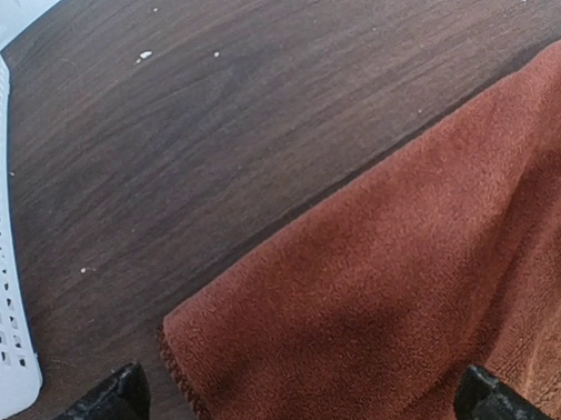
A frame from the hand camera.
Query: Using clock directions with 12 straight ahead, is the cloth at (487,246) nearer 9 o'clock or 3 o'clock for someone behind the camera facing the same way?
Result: 3 o'clock
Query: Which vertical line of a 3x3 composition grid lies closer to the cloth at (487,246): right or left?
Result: right
